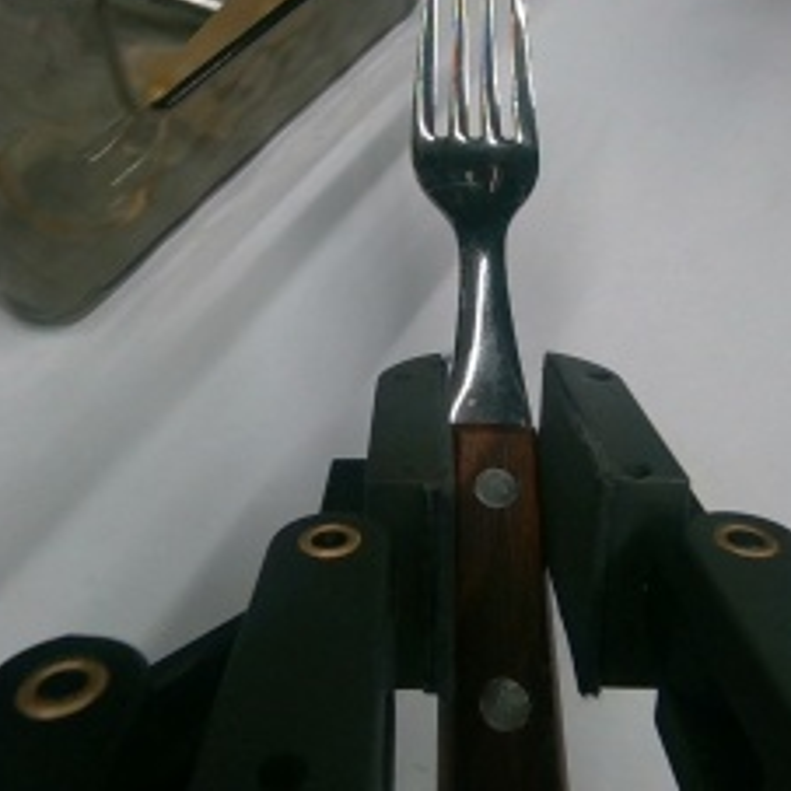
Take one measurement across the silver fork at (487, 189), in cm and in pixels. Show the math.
Real size ≈ 1.9 cm
Endpoints: (425, 189), (530, 189)
Apparent size = 530 - 425 = 105 px
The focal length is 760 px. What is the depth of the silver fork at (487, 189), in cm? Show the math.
Depth = focal length × real size / apparent size = 760 × 1.9 / 105 = 13.8 cm
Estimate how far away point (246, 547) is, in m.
0.137
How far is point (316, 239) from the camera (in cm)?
17.7
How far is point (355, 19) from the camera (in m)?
0.198
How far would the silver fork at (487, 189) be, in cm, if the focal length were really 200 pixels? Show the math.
Depth = focal length × real size / apparent size = 200 × 1.9 / 105 = 3.6 cm
